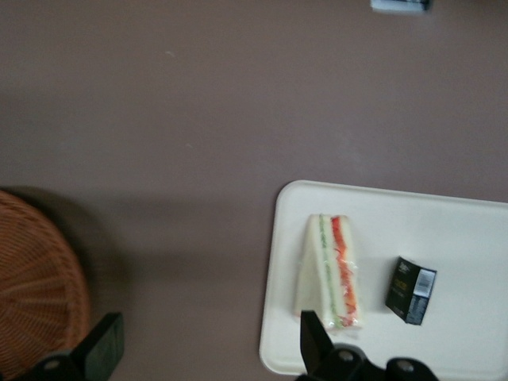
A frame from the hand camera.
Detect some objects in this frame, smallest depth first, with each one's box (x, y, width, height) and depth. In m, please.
1. small black box: [386, 257, 51, 68]; 0.378 m
2. brown wicker basket: [0, 191, 90, 189]; 0.387 m
3. white tray: [260, 180, 248, 201]; 0.438 m

